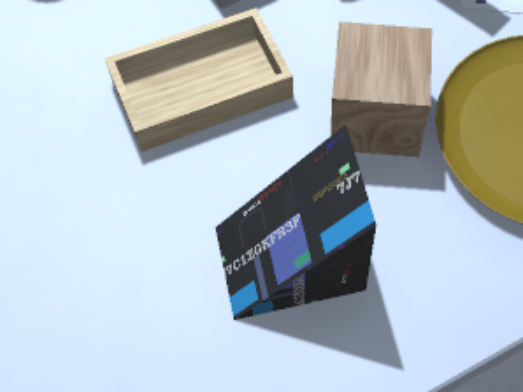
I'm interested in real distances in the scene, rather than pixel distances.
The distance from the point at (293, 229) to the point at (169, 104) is 148 millimeters.
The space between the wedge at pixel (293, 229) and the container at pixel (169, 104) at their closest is 71 millimeters.
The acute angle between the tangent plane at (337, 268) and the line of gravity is 0 degrees.
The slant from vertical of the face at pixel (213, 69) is 90 degrees.
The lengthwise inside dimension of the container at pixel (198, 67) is 98 millimeters.
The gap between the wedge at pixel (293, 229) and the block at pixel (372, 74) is 37 millimeters.
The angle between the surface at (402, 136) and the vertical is 0 degrees.
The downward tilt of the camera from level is 61 degrees.
